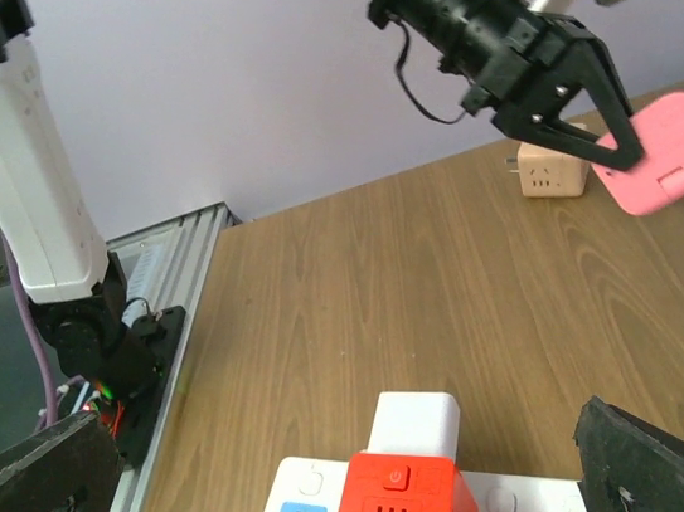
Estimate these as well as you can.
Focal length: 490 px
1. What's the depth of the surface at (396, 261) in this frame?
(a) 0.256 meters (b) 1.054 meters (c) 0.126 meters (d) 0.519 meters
(d) 0.519 meters
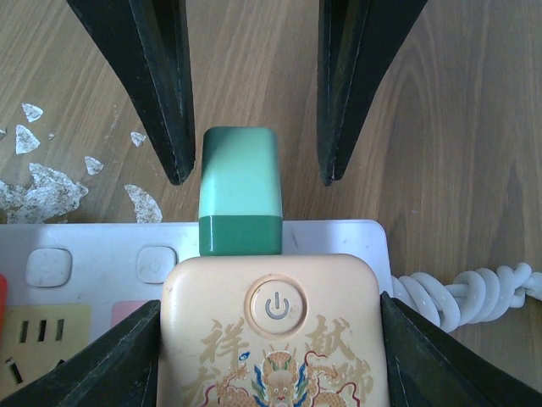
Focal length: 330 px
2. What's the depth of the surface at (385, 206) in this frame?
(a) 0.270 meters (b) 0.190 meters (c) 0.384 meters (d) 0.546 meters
(b) 0.190 meters
